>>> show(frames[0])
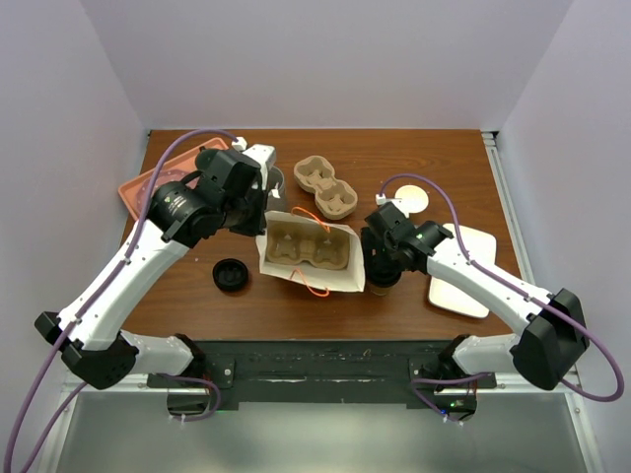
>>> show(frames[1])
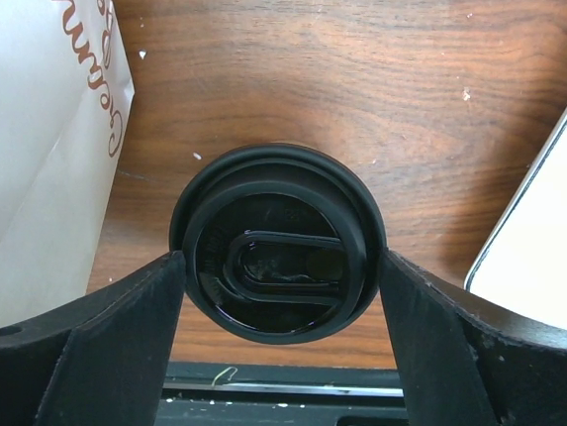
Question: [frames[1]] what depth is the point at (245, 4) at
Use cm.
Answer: 21.0 cm

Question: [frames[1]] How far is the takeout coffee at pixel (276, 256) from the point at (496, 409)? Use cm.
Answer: 9.6 cm

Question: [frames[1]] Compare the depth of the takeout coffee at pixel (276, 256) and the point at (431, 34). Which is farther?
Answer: The point at (431, 34)

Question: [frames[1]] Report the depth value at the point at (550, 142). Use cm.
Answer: 20.8 cm

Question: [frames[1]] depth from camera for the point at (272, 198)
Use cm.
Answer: 14.6 cm

